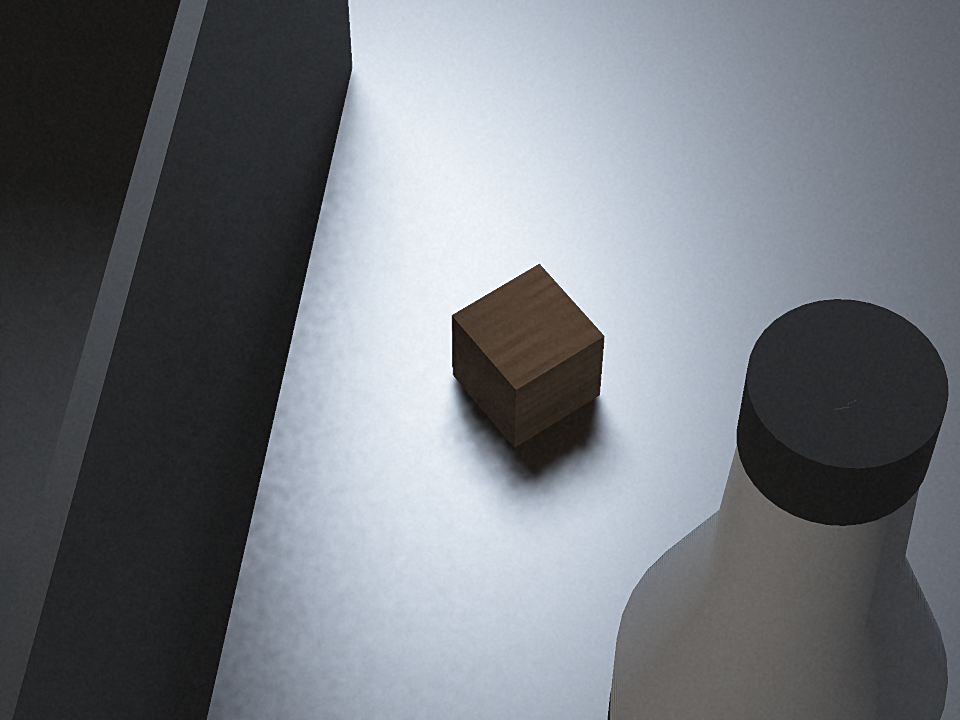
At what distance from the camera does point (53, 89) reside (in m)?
0.69

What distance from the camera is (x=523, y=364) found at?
1.987 ft

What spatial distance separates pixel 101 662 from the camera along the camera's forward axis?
1.506ft

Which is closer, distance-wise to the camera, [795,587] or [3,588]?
[795,587]

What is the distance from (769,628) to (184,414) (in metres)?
0.16

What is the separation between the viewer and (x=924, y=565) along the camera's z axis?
0.61 meters

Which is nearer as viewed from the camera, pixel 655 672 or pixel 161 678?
pixel 655 672

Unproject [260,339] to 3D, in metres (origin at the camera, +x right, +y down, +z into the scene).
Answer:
(-0.054, -0.005, 0.594)

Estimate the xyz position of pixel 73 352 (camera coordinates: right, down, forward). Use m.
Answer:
(-0.107, -0.002, 0.637)

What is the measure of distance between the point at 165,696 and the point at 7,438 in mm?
121

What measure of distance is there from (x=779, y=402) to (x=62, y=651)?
0.469 feet

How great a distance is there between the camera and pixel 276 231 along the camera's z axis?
598mm

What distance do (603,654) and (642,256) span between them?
121 millimetres

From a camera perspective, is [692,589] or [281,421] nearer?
[692,589]

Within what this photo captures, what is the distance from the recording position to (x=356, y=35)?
701mm

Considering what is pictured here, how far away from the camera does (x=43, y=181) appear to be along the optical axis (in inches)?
26.30

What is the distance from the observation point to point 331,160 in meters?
0.68
